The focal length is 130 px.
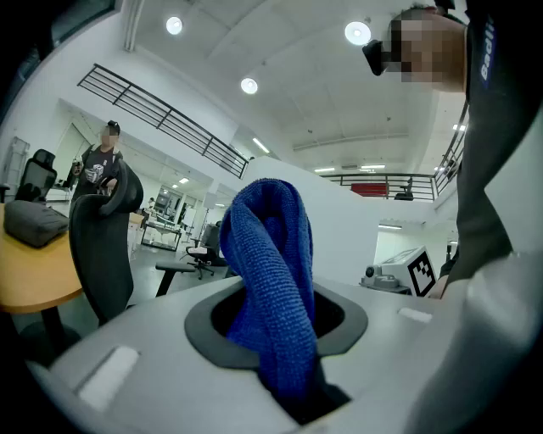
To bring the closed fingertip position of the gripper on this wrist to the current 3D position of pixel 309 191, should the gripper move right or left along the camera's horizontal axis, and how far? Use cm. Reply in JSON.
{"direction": "right", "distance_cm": 73.4}

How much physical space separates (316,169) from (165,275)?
803.2 cm

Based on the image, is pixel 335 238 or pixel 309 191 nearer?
pixel 335 238

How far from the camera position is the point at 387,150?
4264 millimetres

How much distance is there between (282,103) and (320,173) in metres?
4.402

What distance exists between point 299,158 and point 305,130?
209.5cm

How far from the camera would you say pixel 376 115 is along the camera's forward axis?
322.7cm

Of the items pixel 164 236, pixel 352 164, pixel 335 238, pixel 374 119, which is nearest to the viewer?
pixel 335 238

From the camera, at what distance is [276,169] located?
3.527 metres

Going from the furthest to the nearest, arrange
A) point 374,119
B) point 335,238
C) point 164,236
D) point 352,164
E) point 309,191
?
point 352,164, point 374,119, point 164,236, point 309,191, point 335,238

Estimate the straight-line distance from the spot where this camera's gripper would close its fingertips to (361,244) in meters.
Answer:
2.229

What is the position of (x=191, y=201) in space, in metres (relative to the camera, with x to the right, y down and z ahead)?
(-4.348, -0.598, 6.002)

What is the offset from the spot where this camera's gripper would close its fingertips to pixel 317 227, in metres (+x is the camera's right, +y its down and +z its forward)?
(0.804, 0.227, 2.215)

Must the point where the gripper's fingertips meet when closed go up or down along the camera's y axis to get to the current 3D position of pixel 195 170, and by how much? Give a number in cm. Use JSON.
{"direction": "up", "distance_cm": 131.9}

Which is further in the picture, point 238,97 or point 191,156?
point 238,97

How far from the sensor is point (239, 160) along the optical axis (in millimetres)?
4577

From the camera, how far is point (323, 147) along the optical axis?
229.12 inches

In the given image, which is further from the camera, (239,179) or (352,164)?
(352,164)

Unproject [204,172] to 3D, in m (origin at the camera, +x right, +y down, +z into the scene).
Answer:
(-2.108, -1.208, 3.462)

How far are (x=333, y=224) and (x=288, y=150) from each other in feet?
18.576

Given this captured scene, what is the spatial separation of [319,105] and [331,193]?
13.207ft

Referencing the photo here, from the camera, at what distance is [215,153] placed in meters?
3.801

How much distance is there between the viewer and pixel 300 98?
149.26 inches

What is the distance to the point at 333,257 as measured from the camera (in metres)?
2.003

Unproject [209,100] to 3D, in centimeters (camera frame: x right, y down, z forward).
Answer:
(-221.4, -386.8, 326.7)

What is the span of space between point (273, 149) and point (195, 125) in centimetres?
354.2

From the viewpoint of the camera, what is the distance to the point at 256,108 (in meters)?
4.352
